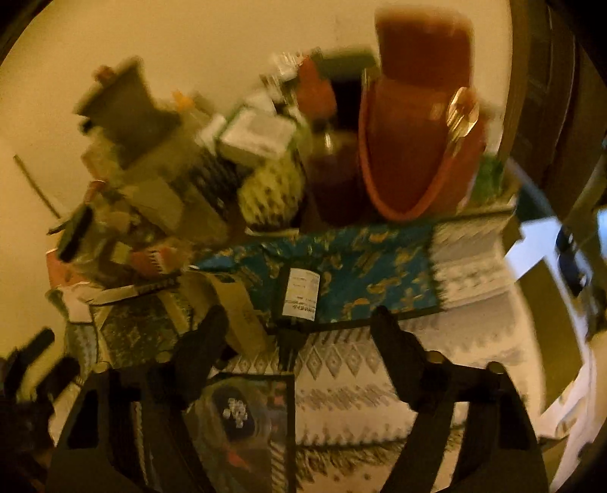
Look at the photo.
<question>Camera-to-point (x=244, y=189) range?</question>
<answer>244 millimeters</answer>
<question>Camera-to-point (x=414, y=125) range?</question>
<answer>127 millimeters</answer>
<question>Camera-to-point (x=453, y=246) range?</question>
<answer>192 millimeters</answer>
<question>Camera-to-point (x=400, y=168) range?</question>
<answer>157 millimeters</answer>
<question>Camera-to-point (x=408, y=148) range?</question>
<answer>142 millimeters</answer>
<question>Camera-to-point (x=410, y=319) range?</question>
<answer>180 millimeters</answer>
